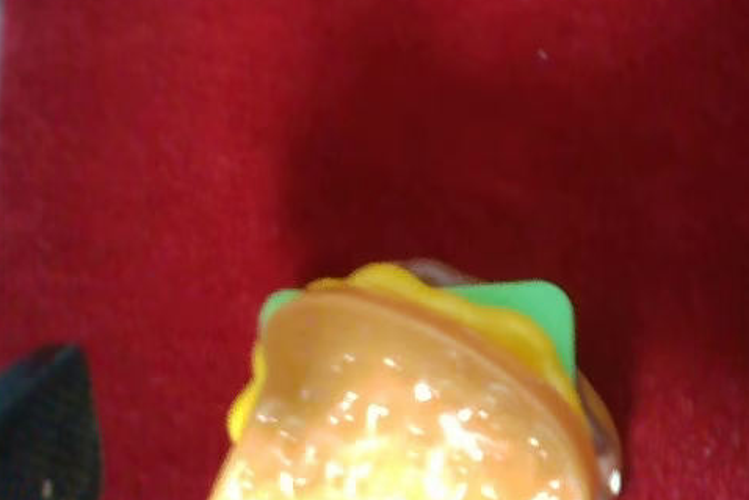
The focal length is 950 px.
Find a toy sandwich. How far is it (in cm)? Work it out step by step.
Position in the image: (401, 403)
Opposite edges: (240, 395), (577, 395)
Apparent span = 577 - 240 = 337 px
Real span ≈ 5.0 cm
Depth = focal length × real span / apparent span = 950 × 5.0 / 337 = 14.1 cm
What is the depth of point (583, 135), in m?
0.153
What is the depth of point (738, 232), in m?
0.145
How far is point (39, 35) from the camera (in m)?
0.186
